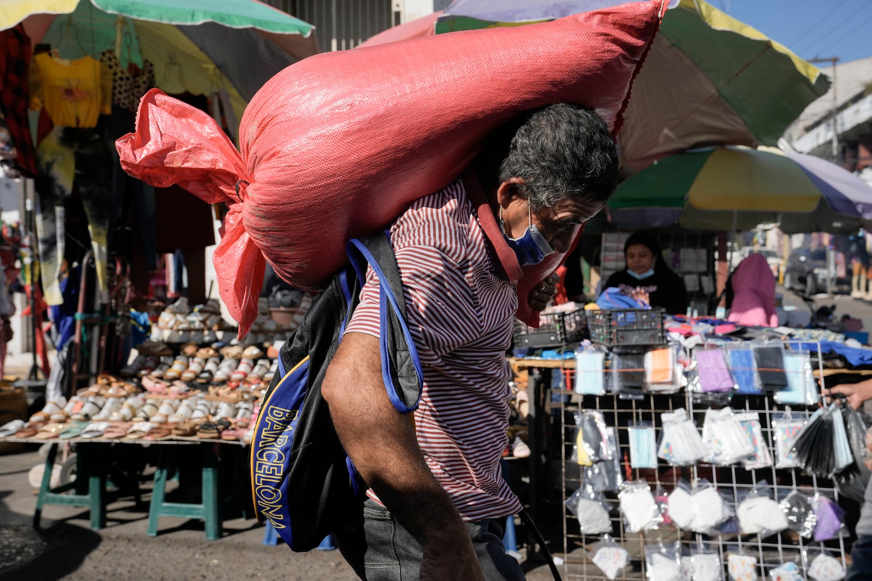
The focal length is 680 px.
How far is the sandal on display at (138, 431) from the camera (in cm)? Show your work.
Edge pixels: (125, 437), (154, 425)
True size ≈ 20.0 cm
Size in the image = √((154 − 125)² + (437 − 425)²) = 31 px
Distance from the camera = focal length × true size ÷ size in the image = 680 × 20.0 ÷ 31 = 438.7 cm
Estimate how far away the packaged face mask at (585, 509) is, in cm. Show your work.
Edge pixels: (582, 485), (609, 532)
True size ≈ 30.6 cm
Size in the image = √((609 − 582)² + (532 − 485)²) = 54 px
Distance from the camera = focal length × true size ÷ size in the image = 680 × 30.6 ÷ 54 = 385.3 cm
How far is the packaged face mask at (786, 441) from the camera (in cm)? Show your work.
Edge pixels: (788, 406), (779, 468)
True size ≈ 34.9 cm
Size in the image = √((788 − 779)² + (468 − 406)²) = 63 px
Distance from the camera = focal length × true size ÷ size in the image = 680 × 34.9 ÷ 63 = 376.7 cm
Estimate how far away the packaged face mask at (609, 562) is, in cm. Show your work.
Edge pixels: (625, 549), (604, 574)
True size ≈ 17.9 cm
Size in the image = √((625 − 604)² + (574 − 549)²) = 33 px
Distance from the camera = focal length × true size ÷ size in the image = 680 × 17.9 ÷ 33 = 368.8 cm
